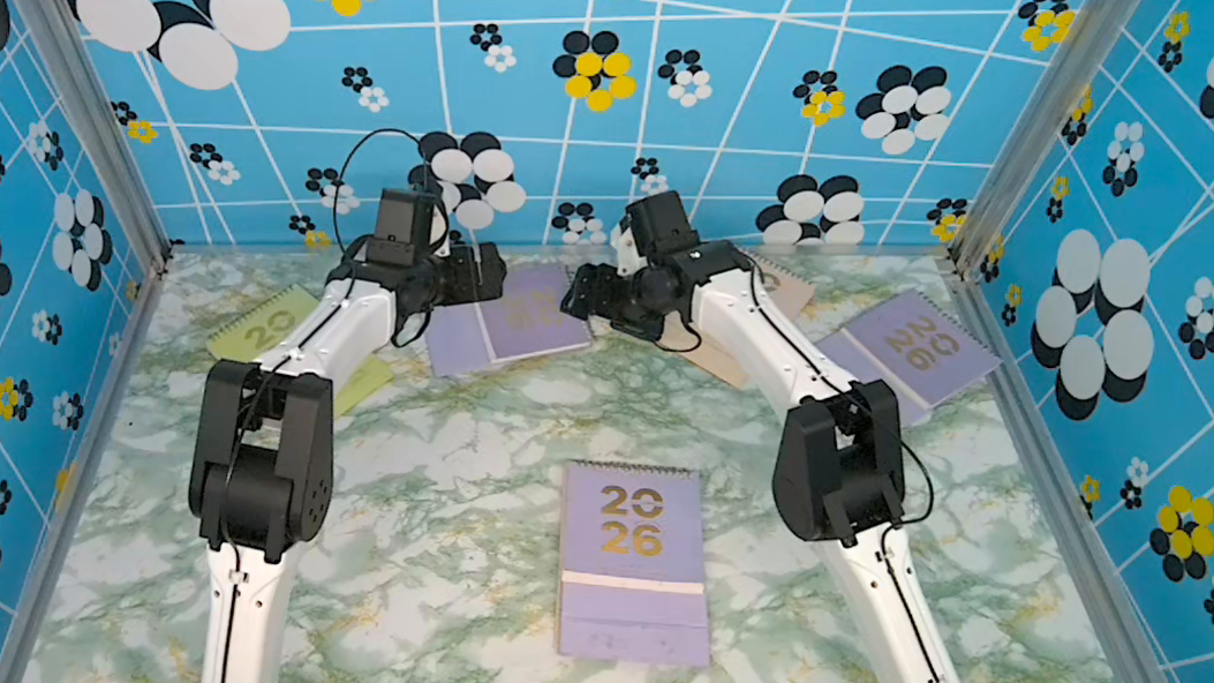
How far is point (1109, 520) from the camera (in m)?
0.976
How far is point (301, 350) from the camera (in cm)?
67.3
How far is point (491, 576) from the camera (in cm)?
92.3
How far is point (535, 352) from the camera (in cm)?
111.4
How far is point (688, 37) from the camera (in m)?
1.016
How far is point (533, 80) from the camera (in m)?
1.061
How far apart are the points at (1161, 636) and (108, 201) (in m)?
1.363
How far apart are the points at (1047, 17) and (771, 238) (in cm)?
42.5
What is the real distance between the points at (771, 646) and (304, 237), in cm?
83.2
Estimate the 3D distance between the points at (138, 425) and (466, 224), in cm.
51.7
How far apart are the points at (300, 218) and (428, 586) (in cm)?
58.0
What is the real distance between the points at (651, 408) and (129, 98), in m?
0.765
